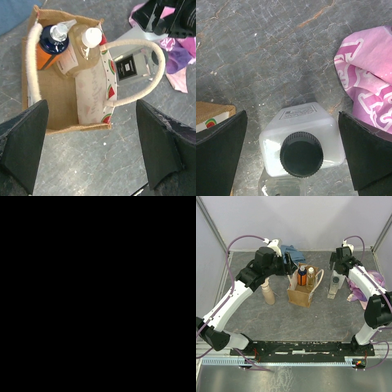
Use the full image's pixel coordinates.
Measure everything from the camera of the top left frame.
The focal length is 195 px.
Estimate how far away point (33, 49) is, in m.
0.209
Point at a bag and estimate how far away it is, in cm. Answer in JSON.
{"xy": [61, 107], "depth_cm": 46.0}
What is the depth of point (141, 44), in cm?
31.3
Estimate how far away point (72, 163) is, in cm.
44.9
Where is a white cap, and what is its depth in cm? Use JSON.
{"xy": [92, 36], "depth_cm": 32.5}
